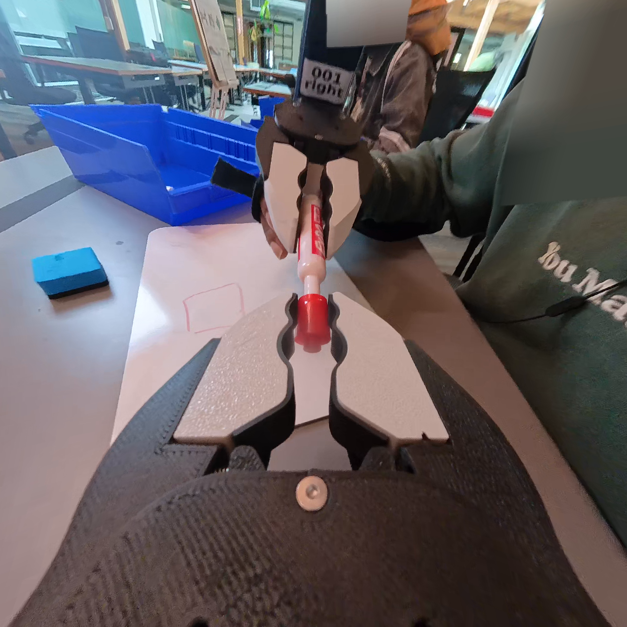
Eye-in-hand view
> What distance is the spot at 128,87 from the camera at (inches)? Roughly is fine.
That's 98in.
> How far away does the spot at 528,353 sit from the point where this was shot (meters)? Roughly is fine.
Around 0.23m.
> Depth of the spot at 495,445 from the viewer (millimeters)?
62mm.
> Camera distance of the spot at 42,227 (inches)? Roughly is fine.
The depth is 13in.
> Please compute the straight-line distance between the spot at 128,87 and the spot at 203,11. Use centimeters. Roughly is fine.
My estimate is 252cm.
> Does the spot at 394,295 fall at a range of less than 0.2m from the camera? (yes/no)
No
